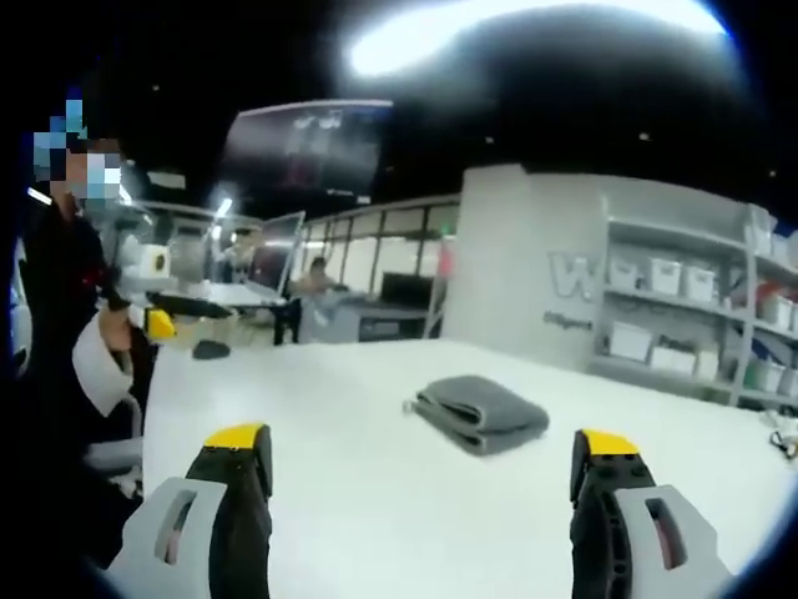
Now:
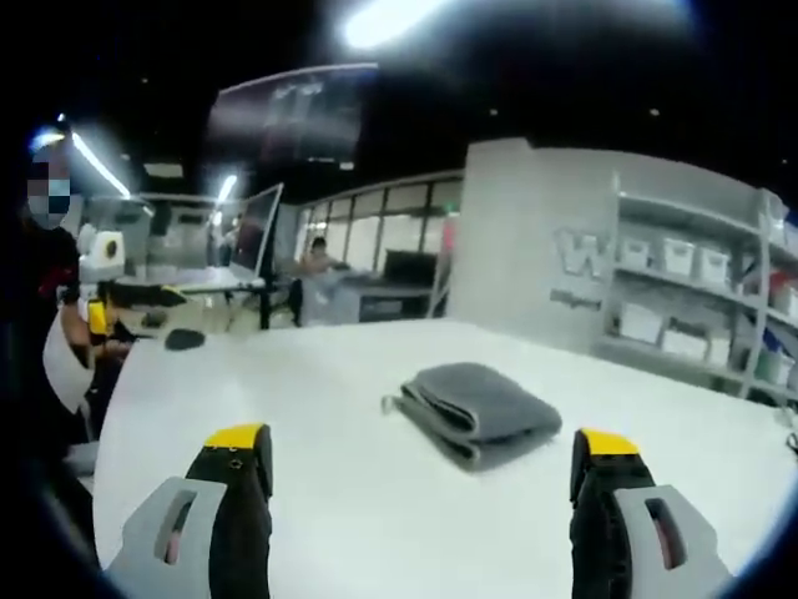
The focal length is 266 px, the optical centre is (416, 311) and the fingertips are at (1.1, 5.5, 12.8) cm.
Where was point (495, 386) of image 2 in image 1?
[496, 393]
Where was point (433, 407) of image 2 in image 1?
[446, 408]
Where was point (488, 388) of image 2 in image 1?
[490, 394]
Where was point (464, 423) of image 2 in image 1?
[473, 417]
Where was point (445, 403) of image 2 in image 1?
[456, 404]
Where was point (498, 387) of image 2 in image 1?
[498, 394]
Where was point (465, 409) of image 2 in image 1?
[473, 407]
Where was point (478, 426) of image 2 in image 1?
[484, 419]
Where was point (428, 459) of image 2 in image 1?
[441, 452]
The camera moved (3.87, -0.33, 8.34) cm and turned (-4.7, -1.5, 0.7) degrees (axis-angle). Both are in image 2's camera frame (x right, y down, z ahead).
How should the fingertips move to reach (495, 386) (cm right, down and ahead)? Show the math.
Same point in image 1: (496, 393)
Lens distortion: too large to triangulate
Depth by eye ≈ 35.6 cm
Right of the camera ≈ 11.3 cm
Down from the camera ≈ 10.7 cm
Offset = (right, down, depth) − fingertips = (11.3, 10.7, 35.6) − (1.1, 5.5, 12.8) = (10.2, 5.2, 22.8) cm
Would closing now pinch that exact spot? no
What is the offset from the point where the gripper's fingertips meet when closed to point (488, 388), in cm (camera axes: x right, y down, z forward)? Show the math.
Same point in image 1: (490, 394)
Lens distortion: too large to triangulate
Depth by eye ≈ 34.5 cm
Right of the camera ≈ 9.9 cm
Down from the camera ≈ 10.7 cm
Offset = (right, down, depth) − fingertips = (9.9, 10.7, 34.5) − (1.1, 5.5, 12.8) = (8.8, 5.2, 21.7) cm
Would closing now pinch that exact spot? no
